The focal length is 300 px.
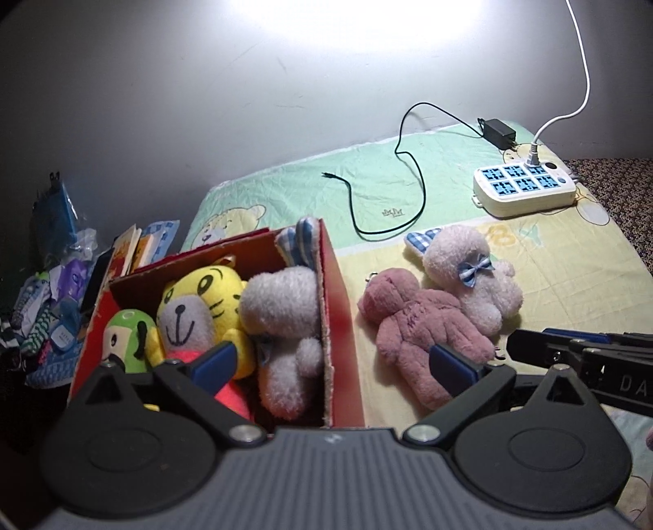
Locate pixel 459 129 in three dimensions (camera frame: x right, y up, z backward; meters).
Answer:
(0.274, 0.317, -0.587)

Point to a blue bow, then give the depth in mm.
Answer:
(469, 277), 293 mm

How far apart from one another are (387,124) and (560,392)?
0.65 metres

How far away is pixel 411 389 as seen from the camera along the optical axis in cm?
28.0

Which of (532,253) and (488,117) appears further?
(488,117)

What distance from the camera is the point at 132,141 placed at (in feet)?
1.85

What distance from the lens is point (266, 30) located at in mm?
437

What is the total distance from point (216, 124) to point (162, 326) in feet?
1.66

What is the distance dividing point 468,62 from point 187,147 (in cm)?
65.9

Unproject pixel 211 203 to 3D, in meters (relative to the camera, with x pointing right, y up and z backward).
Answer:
(-0.283, 0.153, -0.633)

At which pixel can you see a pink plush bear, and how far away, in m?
(425, 330), 0.276 m

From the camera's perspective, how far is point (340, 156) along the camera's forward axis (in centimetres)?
61.7

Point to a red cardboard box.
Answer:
[343,326]

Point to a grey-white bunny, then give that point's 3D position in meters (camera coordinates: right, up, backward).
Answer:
[286, 326], at (-0.036, -0.040, -0.214)

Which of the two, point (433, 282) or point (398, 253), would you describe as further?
point (398, 253)

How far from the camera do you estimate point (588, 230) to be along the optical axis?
0.34 metres

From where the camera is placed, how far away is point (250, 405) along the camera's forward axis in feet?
0.82

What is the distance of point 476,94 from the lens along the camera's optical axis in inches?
21.48

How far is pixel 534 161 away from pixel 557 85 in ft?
1.22

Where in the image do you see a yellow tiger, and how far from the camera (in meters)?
(200, 298), 0.253 meters

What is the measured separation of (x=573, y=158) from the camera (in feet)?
2.08

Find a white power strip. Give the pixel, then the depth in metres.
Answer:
[523,190], 0.376 metres
